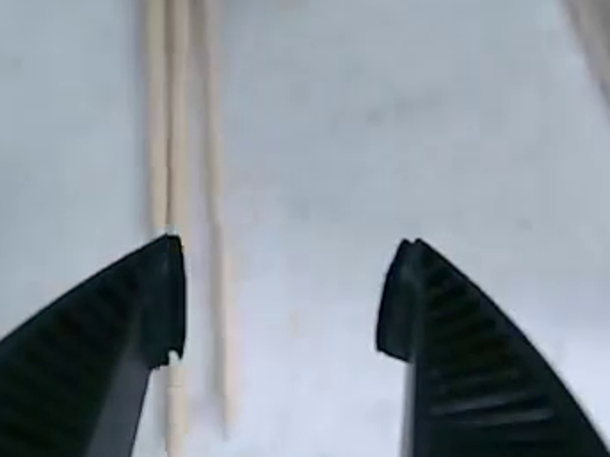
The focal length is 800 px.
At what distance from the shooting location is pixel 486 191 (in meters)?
0.250

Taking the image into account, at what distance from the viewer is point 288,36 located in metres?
0.243

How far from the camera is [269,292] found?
240 millimetres

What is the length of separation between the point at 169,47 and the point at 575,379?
158mm

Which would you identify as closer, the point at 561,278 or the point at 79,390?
the point at 79,390

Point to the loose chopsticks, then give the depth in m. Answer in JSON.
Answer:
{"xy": [175, 8], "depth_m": 0.238}

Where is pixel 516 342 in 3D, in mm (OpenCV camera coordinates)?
(28, 15, 111)

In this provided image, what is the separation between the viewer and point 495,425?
0.095 m

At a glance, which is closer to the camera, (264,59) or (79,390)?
(79,390)

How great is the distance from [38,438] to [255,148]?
0.518 feet

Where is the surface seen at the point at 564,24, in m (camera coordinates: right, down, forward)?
(0.081, -0.064, 0.256)

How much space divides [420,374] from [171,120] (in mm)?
152

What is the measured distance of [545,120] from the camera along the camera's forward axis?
0.254 metres

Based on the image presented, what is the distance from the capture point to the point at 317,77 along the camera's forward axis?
0.244 meters

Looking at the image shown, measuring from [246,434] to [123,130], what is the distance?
9.6cm

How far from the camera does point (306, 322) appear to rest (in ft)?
0.790

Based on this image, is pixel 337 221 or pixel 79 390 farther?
pixel 337 221

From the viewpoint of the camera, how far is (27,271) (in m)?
0.228
